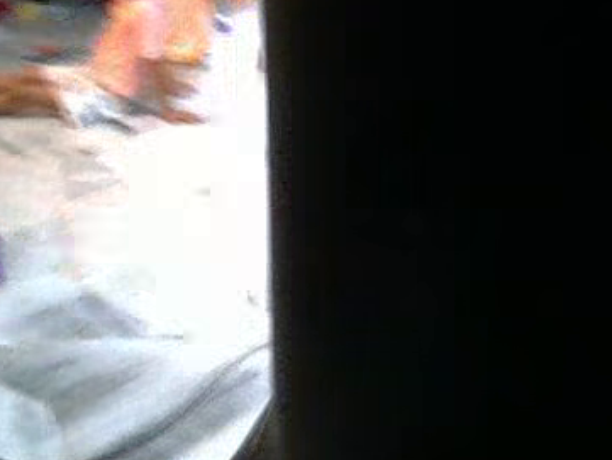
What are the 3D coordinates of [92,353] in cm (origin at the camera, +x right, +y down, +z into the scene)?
(-35.7, 20.9, 116.9)

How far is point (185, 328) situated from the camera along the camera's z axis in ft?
4.014

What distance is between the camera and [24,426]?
41.04 inches

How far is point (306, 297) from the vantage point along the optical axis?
0.075 m

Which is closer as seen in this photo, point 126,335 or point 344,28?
point 344,28

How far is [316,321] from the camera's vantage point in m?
0.074

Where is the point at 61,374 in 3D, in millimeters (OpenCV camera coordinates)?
(-395, 235, 1131)

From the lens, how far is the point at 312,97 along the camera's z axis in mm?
67

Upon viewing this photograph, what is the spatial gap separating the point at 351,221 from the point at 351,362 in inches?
0.57

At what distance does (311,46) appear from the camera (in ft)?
0.214

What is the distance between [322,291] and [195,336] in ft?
3.822

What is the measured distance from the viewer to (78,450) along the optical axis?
101.0cm

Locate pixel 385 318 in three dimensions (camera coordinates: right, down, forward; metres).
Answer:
(0.008, 0.008, 0.066)

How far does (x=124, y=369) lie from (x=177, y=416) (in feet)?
0.468

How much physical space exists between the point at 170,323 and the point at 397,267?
1209 millimetres

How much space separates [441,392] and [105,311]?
1259mm

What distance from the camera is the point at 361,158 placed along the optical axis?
65 mm

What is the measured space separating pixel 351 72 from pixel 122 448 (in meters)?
1.047

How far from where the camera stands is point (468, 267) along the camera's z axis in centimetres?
6.3
